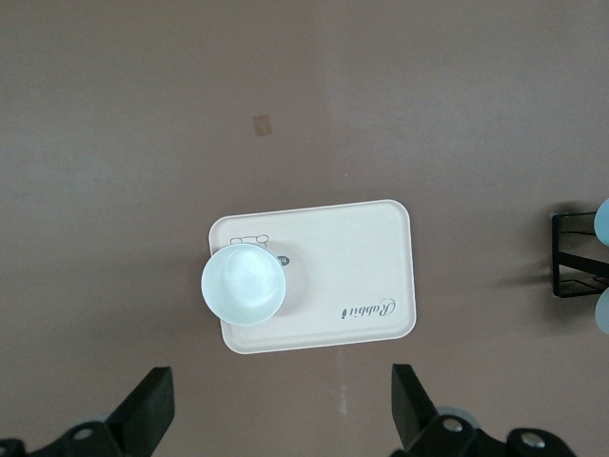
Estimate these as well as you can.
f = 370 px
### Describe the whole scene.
A white rectangular tray with rounded corners and printed lettering lies on a brownish surface, with a pale blue round cup or bowl at its left end. At the right edge is part of a black rack with pale blue rounded items. Two dark gripper parts reach in from the bottom of the view.

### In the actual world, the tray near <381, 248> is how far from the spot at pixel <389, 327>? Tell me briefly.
roughly 12.8 centimeters

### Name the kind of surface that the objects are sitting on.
A plain, smooth brownish-grey surface

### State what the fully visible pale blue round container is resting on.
The white tray

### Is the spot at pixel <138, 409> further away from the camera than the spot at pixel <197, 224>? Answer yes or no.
no

